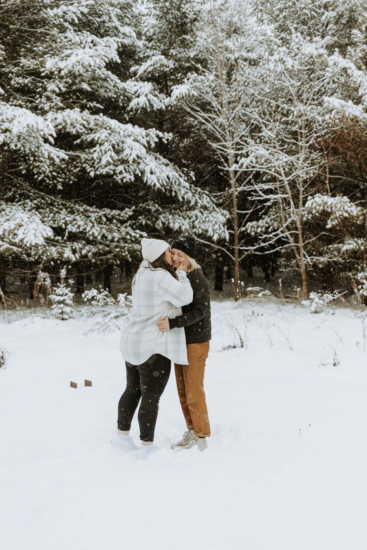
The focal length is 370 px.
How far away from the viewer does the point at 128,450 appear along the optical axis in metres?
3.17

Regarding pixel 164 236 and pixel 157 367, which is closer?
pixel 157 367

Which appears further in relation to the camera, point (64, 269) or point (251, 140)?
point (251, 140)

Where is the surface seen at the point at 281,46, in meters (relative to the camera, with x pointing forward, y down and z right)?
(11.51, -7.13, 3.07)

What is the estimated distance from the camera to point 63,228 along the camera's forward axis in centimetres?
1021

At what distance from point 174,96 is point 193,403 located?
9.39 metres

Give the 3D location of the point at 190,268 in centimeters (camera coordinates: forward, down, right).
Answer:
(324, -5, 6)

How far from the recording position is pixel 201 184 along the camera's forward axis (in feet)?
42.7

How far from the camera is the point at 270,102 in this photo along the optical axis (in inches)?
430

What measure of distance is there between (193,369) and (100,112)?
9.46 meters

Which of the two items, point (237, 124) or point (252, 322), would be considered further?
point (237, 124)

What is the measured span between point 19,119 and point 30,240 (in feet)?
8.10

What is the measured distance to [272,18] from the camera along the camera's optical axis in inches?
471

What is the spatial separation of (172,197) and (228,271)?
10916mm

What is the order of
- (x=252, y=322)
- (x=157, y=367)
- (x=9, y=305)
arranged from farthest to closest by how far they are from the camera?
(x=9, y=305) → (x=252, y=322) → (x=157, y=367)

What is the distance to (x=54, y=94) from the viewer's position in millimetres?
9133

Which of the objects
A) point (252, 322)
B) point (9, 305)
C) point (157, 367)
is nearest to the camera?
point (157, 367)

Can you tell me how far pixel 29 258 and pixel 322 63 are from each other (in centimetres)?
984

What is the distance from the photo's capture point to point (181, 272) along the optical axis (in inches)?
123

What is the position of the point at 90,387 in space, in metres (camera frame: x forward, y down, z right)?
(4.77, 1.46, -1.19)

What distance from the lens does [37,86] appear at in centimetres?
972

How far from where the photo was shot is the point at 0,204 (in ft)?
31.3

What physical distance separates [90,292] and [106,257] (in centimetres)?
174
